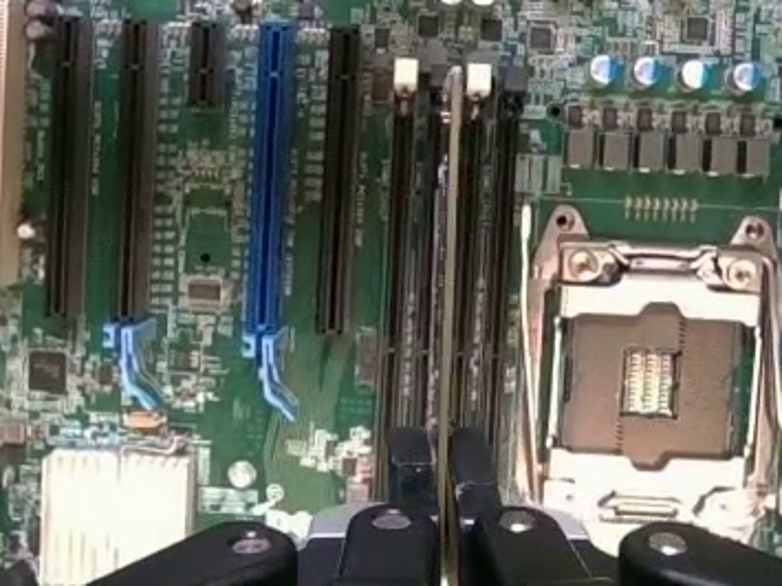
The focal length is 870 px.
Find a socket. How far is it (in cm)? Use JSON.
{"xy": [655, 375], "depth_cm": 25.6}
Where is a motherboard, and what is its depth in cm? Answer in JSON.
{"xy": [190, 175], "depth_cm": 26.1}
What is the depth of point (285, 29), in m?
0.249
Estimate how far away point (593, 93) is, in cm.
25.6
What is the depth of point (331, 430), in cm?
26.2
